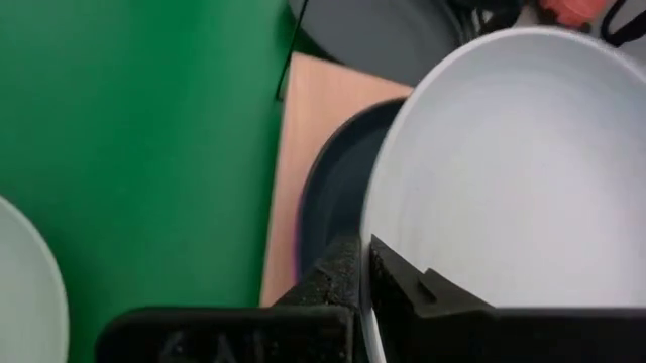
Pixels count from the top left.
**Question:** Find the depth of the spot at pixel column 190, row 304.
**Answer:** Maybe 18.0 cm.

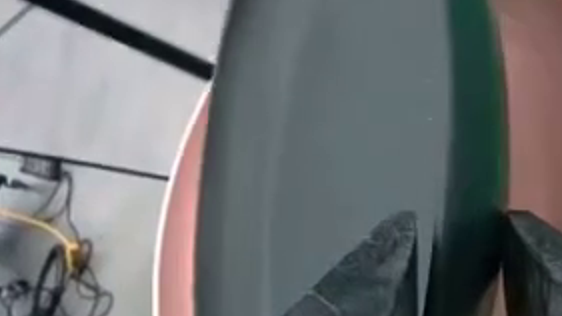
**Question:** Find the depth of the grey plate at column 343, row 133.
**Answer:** Maybe 18.9 cm.

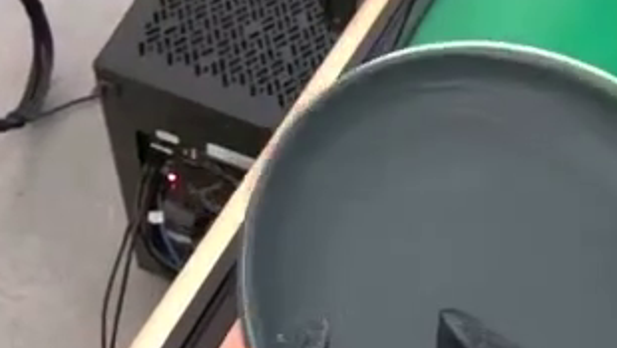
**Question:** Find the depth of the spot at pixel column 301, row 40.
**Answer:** Maybe 62.1 cm.

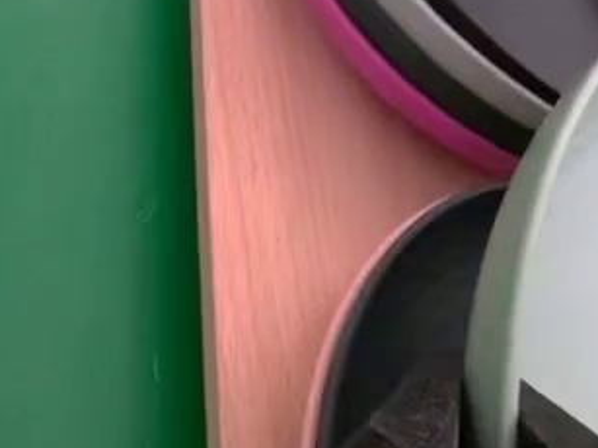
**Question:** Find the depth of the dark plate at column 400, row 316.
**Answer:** Maybe 17.2 cm.

